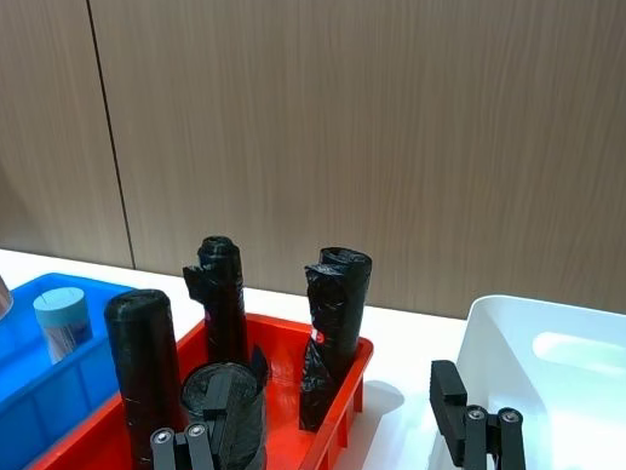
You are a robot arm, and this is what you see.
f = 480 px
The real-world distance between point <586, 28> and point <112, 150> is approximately 24.2 inches.
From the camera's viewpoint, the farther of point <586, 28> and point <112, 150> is point <112, 150>.
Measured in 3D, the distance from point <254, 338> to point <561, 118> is 15.7 inches.
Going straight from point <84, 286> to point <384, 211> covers 14.7 inches.
